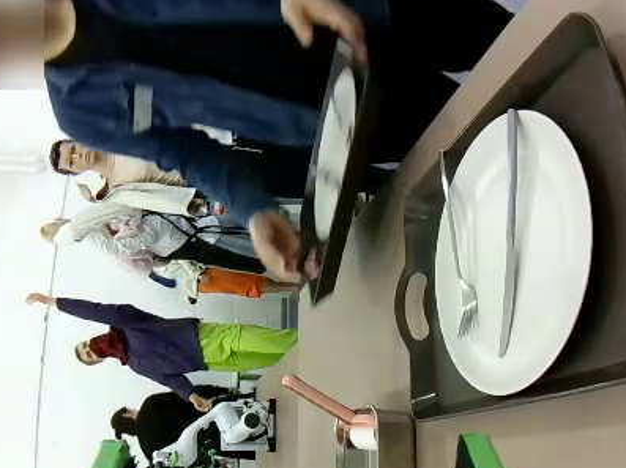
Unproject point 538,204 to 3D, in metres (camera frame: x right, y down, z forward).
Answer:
(0.192, -0.029, 0.463)

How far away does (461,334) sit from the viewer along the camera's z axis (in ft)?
1.86

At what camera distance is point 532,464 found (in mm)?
443

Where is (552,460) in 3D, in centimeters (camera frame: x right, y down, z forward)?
(19.9, 18.2, 41.5)

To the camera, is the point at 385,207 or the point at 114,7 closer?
the point at 114,7

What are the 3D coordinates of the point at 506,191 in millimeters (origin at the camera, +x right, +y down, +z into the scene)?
(181, -42, 514)

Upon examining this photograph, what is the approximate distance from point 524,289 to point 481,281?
0.258 feet

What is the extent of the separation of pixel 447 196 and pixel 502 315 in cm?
15.6

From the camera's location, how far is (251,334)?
3587 millimetres

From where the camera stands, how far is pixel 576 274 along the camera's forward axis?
1.297 ft

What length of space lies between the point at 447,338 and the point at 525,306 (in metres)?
0.13

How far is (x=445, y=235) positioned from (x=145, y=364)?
10.373 feet

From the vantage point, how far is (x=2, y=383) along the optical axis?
192.89 inches

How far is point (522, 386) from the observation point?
0.43 m

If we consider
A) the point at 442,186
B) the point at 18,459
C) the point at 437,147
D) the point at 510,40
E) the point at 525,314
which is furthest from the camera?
the point at 18,459

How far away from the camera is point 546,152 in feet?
1.49

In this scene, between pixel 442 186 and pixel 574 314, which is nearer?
pixel 574 314

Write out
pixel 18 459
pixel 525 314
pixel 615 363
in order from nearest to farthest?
pixel 615 363 → pixel 525 314 → pixel 18 459

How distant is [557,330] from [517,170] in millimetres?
159

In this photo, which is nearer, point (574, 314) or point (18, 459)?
point (574, 314)

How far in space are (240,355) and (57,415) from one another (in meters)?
2.71

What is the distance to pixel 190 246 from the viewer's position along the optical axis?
3.08m

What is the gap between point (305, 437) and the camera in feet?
4.03
